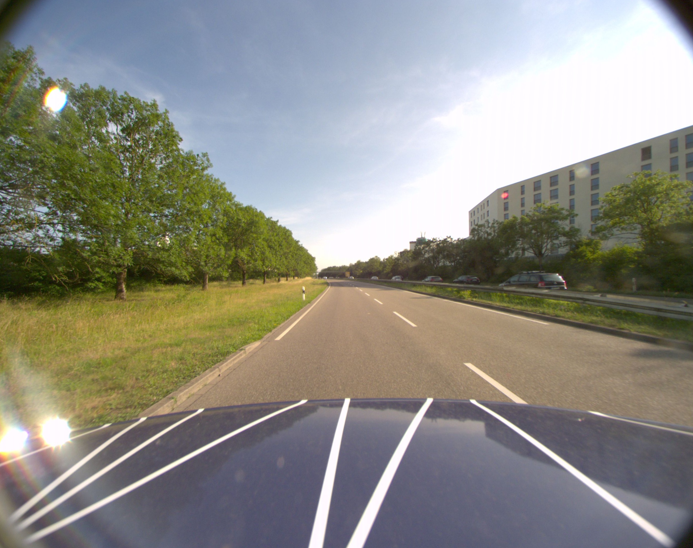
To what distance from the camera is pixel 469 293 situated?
13.8m

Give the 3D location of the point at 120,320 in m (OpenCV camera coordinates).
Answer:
(-7.66, 1.58, 8.28)

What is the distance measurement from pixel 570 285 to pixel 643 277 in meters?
10.6

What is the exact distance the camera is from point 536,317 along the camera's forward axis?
803 cm

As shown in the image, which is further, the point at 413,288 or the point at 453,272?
the point at 453,272

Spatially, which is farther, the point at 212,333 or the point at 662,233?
the point at 662,233

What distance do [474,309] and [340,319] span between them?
6228 millimetres

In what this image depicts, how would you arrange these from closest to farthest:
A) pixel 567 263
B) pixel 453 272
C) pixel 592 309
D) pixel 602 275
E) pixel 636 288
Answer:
pixel 592 309 → pixel 636 288 → pixel 602 275 → pixel 567 263 → pixel 453 272

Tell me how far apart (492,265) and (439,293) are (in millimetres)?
27392

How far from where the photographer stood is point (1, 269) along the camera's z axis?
16834 millimetres

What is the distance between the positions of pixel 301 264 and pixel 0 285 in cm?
4073

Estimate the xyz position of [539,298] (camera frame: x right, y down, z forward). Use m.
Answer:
(7.95, 1.01, 10.00)

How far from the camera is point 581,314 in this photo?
7.92m

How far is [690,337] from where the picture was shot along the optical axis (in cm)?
531

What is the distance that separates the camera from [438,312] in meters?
10.6

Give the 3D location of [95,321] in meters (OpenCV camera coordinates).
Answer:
(-8.68, 1.63, 8.48)

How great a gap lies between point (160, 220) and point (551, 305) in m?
23.4

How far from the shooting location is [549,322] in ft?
24.3

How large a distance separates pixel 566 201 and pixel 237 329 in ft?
217

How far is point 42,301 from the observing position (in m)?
16.3

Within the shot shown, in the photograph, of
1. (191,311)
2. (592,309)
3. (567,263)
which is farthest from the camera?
(567,263)

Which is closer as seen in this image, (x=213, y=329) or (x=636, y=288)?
(x=213, y=329)

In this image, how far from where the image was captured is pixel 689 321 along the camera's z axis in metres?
5.62
